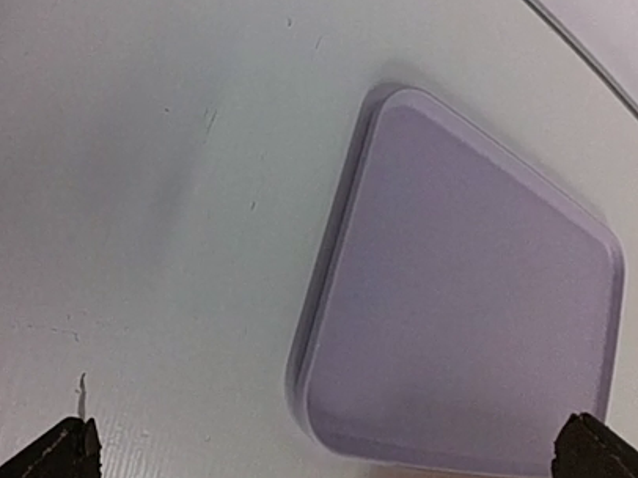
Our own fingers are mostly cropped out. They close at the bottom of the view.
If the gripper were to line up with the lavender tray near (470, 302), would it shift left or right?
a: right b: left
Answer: a: right
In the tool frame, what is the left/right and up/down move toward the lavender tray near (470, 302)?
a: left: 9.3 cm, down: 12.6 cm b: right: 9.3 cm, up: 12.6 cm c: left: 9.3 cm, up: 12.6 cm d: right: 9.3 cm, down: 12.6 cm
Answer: d: right: 9.3 cm, down: 12.6 cm
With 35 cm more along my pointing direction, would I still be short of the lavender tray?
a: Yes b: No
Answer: b: No
